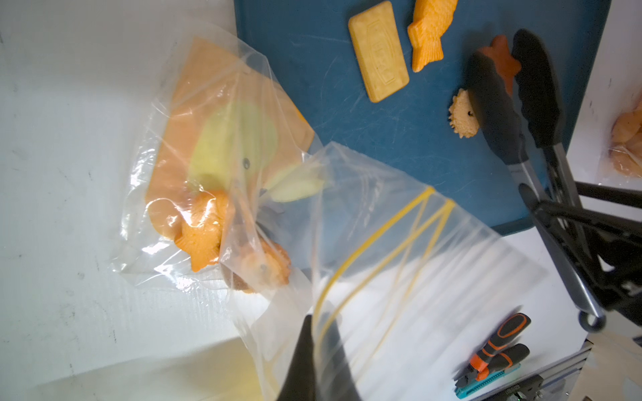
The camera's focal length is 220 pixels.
<question>Give the sideways, vertical and forward/back distances from the fingertips to the blue tray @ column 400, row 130.
Options: 3 in left, then 2 in up, then 6 in forward | 3 in right, then 2 in down, then 6 in forward | 3 in left, then 2 in down, then 6 in forward | 3 in right, then 2 in up, then 6 in forward</question>
<answer>3 in right, then 2 in up, then 6 in forward</answer>
<question>I need the distance between the fingertips and the orange fish cookie @ column 199, row 238.
Options: 36 in | 8 in | 17 in | 4 in</question>
<answer>4 in</answer>
